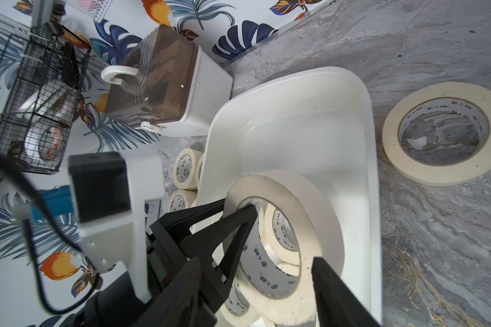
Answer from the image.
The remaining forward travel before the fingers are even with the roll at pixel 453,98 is 18.1 cm.
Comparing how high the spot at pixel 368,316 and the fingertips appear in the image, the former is lower.
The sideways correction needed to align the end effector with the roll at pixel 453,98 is 23.7 cm to the right.
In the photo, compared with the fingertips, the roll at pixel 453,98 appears higher.
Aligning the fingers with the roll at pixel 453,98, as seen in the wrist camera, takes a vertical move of 4.6 cm up.
